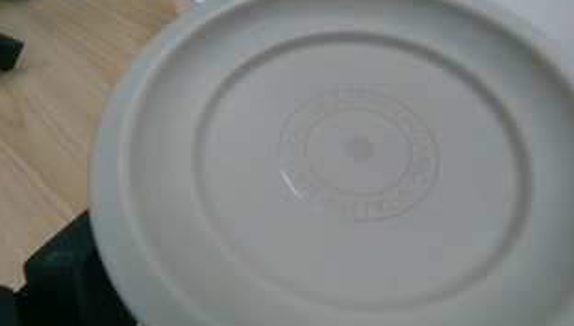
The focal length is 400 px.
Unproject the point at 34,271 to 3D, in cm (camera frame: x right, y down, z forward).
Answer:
(-4.0, 1.7, 6.4)

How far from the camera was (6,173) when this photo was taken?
0.217m

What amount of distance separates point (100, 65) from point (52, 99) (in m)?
0.037

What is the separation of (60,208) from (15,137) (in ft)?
0.210

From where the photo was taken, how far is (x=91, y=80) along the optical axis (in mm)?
261

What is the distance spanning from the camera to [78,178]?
0.698ft

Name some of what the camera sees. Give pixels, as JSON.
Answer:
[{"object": "round white dish", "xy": [363, 180]}]

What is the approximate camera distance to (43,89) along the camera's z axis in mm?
257

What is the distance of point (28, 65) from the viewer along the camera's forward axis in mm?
273

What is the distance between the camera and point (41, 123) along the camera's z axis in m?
0.239

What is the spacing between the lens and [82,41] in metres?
0.287

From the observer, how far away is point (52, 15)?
12.20 inches

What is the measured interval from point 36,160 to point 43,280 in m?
0.186

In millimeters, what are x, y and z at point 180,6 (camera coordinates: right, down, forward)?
(-62, -92, 241)

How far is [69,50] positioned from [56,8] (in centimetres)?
6.1
